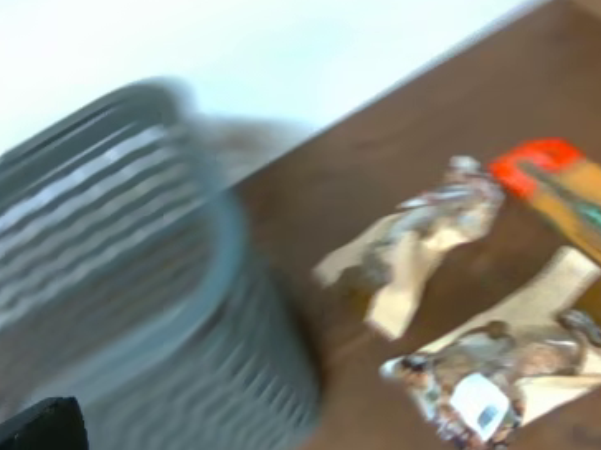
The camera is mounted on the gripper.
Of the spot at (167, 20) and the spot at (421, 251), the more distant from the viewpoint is the spot at (167, 20).
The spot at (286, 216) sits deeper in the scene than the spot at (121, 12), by 101 mm.
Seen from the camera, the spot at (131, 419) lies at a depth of 357 mm.
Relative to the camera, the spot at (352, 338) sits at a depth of 575 mm.
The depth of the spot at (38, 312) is 603 mm.
